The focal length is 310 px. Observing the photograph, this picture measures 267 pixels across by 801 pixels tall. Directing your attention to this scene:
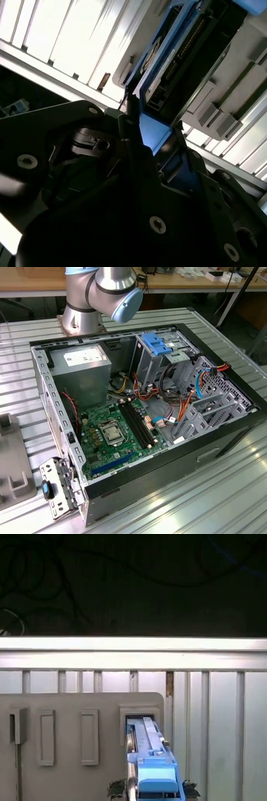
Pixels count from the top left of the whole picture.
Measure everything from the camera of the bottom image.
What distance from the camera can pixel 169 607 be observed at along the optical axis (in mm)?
1165

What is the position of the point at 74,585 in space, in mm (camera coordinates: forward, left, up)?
(1157, 221, 308)

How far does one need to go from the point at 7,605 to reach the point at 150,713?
3.373 ft

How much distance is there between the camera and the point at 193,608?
3.834 ft

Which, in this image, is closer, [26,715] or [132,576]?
[26,715]

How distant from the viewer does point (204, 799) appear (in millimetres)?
336

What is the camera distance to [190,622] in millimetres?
1168

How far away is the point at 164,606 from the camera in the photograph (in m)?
1.164

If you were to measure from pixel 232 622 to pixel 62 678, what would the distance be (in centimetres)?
97.4

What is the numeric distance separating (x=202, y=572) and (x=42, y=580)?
1.995ft

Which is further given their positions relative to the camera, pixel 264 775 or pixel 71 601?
pixel 71 601

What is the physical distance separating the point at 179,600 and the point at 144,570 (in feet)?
0.567

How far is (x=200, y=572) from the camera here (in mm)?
1169

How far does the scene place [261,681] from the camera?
0.340m

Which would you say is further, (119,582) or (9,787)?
(119,582)

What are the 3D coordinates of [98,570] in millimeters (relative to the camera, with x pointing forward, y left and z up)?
(1158, 134, 365)

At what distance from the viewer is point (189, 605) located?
1168 millimetres
